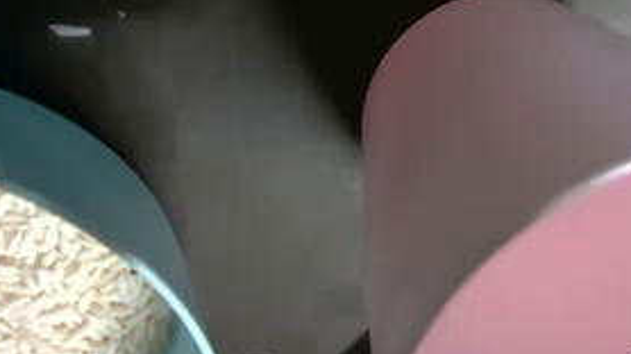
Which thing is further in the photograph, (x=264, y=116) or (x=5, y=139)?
(x=264, y=116)

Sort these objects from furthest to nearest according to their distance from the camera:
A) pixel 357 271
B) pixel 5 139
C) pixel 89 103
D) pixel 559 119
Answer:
pixel 357 271 → pixel 89 103 → pixel 5 139 → pixel 559 119

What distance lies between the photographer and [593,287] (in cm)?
14.2

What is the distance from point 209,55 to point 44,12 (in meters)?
0.030

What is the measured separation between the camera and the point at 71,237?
156 mm

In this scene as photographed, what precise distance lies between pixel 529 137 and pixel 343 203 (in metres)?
0.086

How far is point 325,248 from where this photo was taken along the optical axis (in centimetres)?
17.8

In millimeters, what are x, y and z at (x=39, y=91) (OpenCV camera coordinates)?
(-52, -17, 152)

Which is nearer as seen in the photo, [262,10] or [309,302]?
[262,10]

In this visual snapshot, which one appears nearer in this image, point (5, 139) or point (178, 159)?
point (5, 139)

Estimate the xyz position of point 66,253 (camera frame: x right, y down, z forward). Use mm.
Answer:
(-48, 15, 158)

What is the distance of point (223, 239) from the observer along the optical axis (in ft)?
0.571

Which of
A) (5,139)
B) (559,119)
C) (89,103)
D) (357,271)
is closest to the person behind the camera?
(559,119)

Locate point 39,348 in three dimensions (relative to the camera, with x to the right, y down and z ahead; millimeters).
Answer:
(-56, 35, 167)

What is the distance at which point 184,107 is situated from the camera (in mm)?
156

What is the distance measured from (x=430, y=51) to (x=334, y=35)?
0.025 meters

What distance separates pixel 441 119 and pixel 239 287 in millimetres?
87

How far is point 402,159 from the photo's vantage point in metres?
0.113

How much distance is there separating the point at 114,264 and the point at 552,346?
8.9 centimetres

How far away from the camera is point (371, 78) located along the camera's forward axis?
15.6 centimetres

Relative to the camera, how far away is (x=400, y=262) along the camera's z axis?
0.096 m

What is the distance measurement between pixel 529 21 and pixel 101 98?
0.279 feet

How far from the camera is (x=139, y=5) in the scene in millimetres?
145
